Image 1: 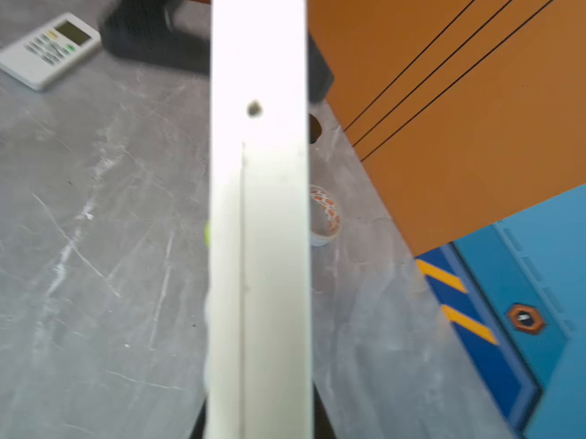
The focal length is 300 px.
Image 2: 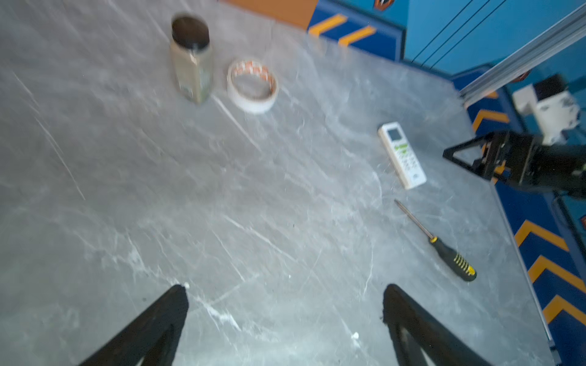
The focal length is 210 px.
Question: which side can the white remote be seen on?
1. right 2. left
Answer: 1.

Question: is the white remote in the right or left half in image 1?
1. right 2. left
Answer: 2.

